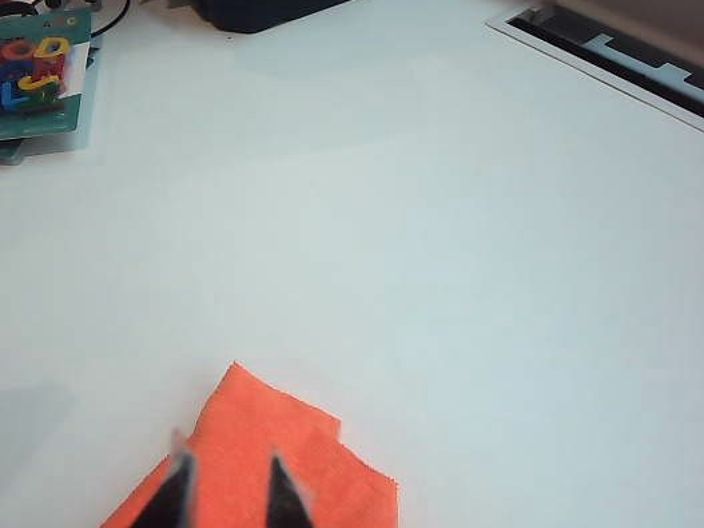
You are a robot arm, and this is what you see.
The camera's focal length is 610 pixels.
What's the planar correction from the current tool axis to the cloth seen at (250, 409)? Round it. left 1 centimetre and down 16 centimetres
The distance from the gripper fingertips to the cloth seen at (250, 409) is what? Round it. 22 centimetres
